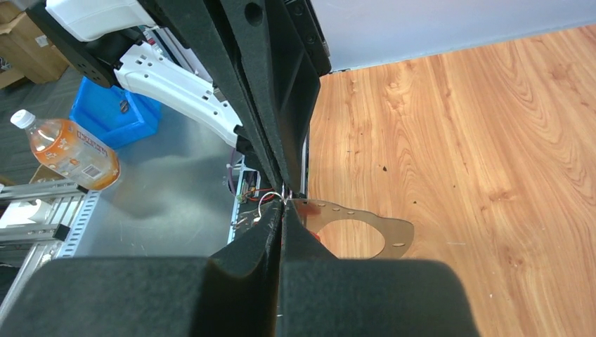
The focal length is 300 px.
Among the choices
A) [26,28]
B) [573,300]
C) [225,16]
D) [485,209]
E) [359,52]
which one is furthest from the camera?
[26,28]

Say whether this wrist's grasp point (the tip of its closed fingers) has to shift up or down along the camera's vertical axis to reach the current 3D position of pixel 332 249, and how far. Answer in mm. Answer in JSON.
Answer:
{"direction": "down", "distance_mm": 104}

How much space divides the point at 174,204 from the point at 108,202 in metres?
0.174

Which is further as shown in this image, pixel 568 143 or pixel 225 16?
pixel 568 143

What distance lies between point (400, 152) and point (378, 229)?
142 millimetres

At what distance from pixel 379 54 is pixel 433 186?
0.364 metres

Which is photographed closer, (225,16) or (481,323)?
(225,16)

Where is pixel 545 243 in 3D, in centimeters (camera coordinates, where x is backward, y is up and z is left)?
(-37.7, -9.7, -31.5)

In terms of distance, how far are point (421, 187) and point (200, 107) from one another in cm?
34.8

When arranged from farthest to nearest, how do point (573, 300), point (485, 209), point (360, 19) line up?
point (360, 19) > point (485, 209) > point (573, 300)

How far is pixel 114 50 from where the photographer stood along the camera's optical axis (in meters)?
0.412

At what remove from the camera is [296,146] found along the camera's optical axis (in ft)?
0.502

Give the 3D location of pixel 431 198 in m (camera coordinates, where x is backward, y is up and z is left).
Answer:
(-0.449, -0.047, -0.203)

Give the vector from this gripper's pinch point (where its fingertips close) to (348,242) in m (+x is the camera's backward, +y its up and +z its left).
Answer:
(-0.300, -0.093, -0.086)

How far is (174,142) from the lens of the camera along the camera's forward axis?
0.681 meters

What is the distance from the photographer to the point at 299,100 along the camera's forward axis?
171mm

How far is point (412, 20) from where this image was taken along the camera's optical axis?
614 mm

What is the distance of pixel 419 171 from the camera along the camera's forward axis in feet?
1.568

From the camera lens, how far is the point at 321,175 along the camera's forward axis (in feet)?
1.724

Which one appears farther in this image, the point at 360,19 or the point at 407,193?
the point at 360,19

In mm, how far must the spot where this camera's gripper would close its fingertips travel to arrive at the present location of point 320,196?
360

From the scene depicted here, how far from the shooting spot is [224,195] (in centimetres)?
56.0

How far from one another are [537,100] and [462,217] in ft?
0.815

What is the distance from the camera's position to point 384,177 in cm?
48.9

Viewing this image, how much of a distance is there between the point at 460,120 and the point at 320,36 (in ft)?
1.393

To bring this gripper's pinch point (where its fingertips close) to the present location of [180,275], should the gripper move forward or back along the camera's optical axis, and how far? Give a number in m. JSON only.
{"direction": "back", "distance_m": 0.117}

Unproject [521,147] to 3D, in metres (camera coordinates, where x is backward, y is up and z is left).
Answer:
(-0.452, 0.030, -0.341)
